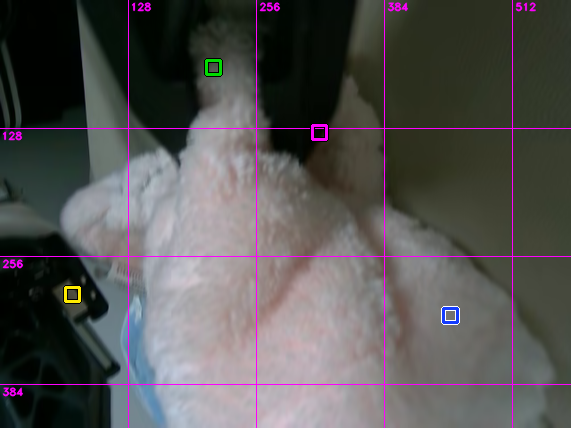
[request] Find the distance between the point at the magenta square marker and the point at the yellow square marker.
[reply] 116 millimeters
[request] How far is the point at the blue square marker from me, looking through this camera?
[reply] 76 millimeters
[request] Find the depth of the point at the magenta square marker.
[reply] 64 millimeters
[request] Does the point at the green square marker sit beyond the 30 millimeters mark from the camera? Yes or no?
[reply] yes
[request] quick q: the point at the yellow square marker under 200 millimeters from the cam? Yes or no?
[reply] yes
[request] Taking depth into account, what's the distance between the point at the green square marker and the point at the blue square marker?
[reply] 69 millimeters
